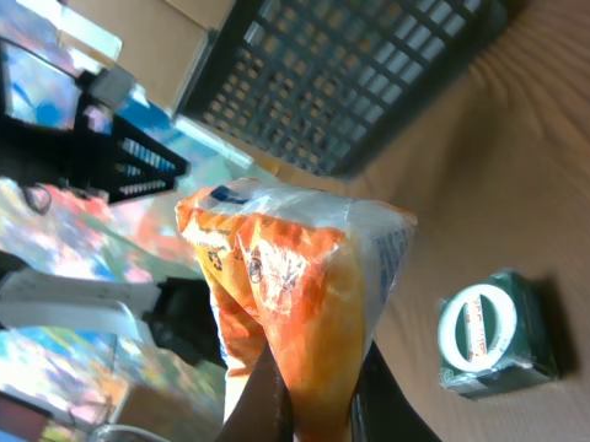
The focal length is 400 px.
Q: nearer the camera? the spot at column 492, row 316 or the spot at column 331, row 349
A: The spot at column 331, row 349
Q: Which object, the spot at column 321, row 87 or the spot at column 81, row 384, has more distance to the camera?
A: The spot at column 81, row 384
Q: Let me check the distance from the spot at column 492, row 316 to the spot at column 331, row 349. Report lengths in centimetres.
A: Roughly 20.5 centimeters
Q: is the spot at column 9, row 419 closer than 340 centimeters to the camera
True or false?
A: True
